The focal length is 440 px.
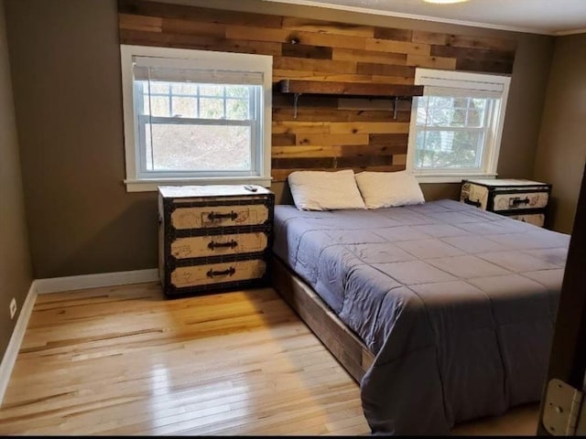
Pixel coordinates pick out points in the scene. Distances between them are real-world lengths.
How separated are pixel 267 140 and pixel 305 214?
0.75m

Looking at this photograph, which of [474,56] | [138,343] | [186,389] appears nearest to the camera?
[186,389]

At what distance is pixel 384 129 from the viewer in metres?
4.13

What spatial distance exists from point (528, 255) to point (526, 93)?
2.71m

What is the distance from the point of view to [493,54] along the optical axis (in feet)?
14.2

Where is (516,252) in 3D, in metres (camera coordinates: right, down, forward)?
(1.33, 0.20, 2.63)

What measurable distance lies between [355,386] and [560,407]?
1786mm

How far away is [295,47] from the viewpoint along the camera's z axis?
365 centimetres

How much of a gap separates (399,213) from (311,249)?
1184 millimetres

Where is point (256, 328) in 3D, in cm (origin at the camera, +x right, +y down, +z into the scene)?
(-24, 72, 289)

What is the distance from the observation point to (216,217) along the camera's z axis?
326cm

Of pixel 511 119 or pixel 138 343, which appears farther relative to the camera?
pixel 511 119

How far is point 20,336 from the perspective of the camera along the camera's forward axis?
2.63 m

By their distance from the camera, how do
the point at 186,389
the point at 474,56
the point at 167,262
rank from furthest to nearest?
the point at 474,56, the point at 167,262, the point at 186,389

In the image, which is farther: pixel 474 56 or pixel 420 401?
pixel 474 56

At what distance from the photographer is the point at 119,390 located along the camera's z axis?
2.22 m

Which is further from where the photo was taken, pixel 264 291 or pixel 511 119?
pixel 511 119

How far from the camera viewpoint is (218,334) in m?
2.80

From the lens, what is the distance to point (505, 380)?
200 centimetres

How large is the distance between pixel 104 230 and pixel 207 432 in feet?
6.74

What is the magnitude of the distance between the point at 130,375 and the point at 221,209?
52.4 inches

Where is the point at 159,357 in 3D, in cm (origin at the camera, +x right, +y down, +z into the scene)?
(-76, 79, 252)

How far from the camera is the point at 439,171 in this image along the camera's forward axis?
14.8ft
